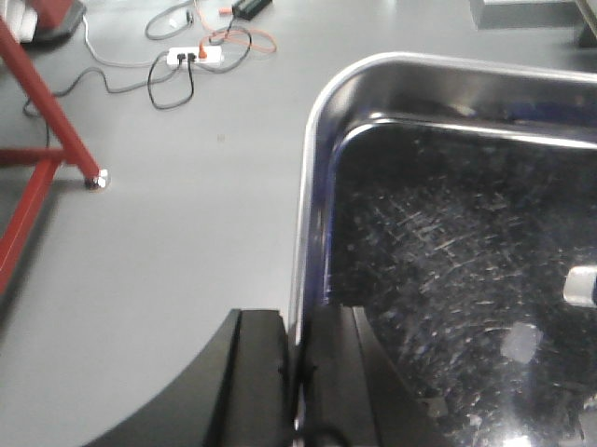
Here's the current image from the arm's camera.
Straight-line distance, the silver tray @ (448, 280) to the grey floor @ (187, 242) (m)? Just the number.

1.17

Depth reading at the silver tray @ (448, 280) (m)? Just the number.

0.21

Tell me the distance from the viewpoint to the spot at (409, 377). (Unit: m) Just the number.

0.19

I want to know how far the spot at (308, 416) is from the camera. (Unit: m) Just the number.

0.08

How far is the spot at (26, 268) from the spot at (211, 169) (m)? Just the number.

0.62

